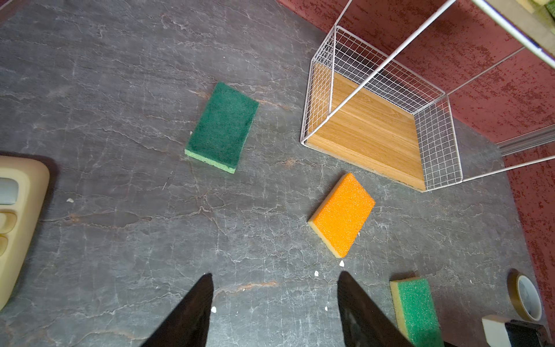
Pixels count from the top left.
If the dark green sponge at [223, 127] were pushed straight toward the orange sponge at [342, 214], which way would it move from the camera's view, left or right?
right

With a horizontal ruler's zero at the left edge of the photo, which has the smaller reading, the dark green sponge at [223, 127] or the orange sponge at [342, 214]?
the dark green sponge

